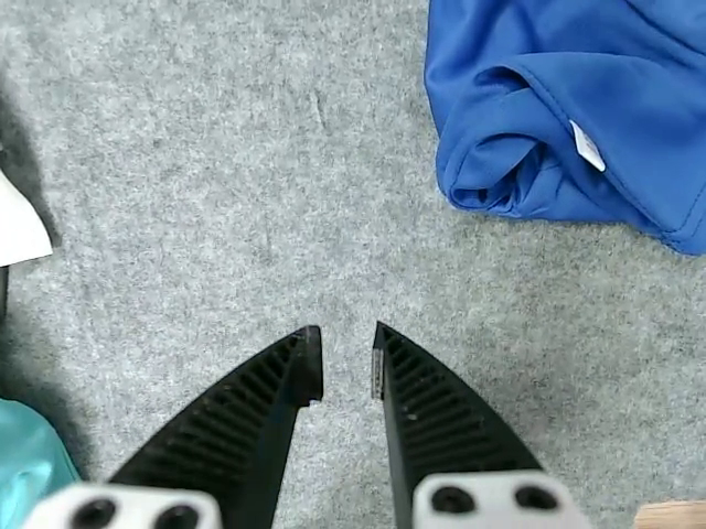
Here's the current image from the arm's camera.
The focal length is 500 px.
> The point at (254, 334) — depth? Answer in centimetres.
25
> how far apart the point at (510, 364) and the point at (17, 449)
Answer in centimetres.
24
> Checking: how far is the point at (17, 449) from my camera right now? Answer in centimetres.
23
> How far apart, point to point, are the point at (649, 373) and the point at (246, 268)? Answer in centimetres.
21
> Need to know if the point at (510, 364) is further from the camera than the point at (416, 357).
yes
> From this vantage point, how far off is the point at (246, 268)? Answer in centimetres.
25
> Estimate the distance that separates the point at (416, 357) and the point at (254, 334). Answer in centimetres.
15
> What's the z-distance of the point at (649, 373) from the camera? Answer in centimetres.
26
